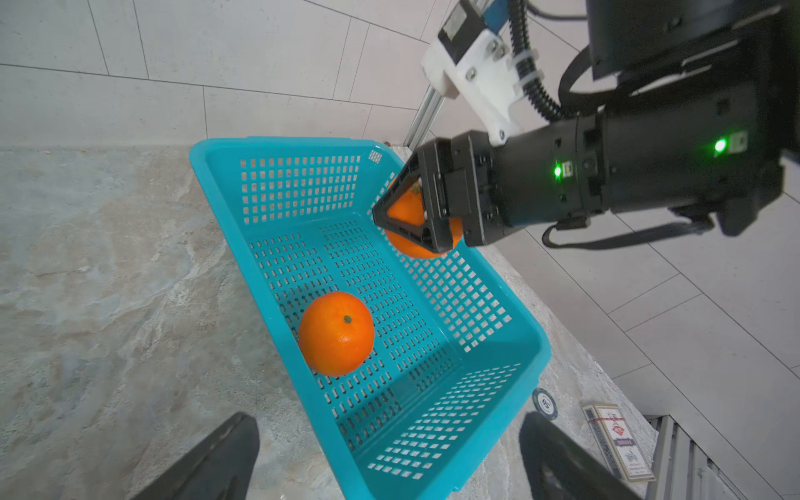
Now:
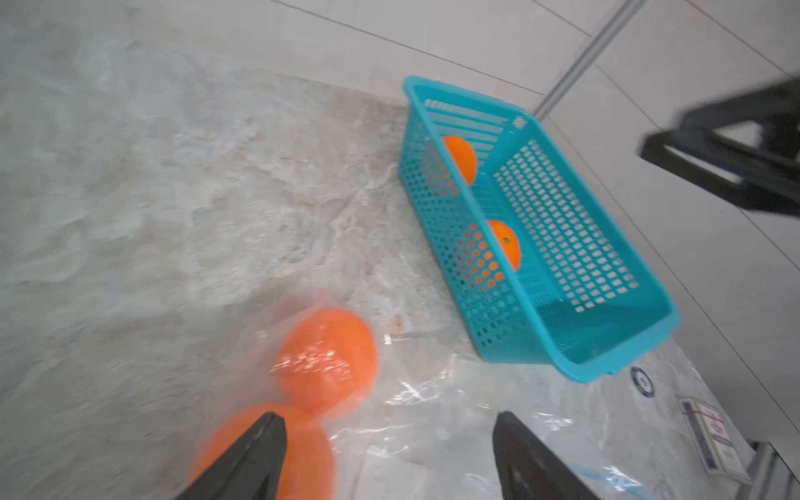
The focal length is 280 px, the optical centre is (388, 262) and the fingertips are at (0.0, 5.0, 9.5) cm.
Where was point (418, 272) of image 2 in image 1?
[259, 375]
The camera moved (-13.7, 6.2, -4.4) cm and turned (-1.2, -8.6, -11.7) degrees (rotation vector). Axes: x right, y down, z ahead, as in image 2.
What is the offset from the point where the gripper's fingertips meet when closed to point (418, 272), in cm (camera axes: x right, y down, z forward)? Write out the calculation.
Same point in image 1: (259, 375)
Lens distortion: small
With the camera's turn undone = (259, 375) rotated by (1.2, 8.6, 11.7) degrees = (290, 339)
Parallax in x = 290 - 418 = -128 px
Pixels from centre = 290 - 388 = -98 px
Depth = (focal length * move right - pixels from centre * move ahead) / parallax = (280 * (-13.7) - (-98) * (-4.4)) / (-128) = (-3836 - 431.2) / (-128) = -4267.2 / (-128) = 33.3 cm
Right of the camera = (x - centre x) * depth / focal length = (418 - 388) * 33.3 / 280 = 3.6 cm
Down from the camera = (y - centre y) * depth / focal length = (272 - 262) * 33.3 / 280 = 1.2 cm
From the fingertips = (right, down, depth) - fingertips = (3.6, 1.2, 33.3) - (0.0, 5.0, 9.5) = (3.6, -3.8, 23.8) cm
Between the fingers? no
